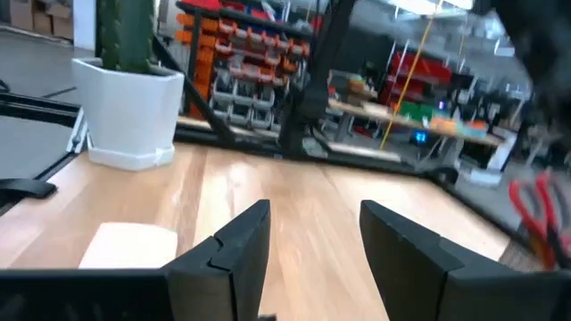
left or right for the scissors
=> Right
Estimate how far from the lens the scissors is. I need it in m. Round it.
=> 0.30 m
